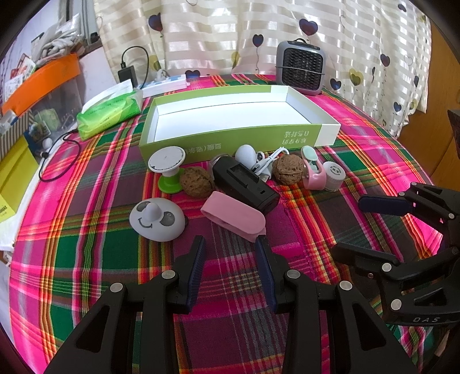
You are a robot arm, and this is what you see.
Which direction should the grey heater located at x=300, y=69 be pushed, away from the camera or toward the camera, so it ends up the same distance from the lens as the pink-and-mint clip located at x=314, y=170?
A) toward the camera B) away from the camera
A) toward the camera
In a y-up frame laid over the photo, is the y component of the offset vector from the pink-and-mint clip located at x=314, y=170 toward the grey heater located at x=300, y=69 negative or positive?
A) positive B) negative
A) positive
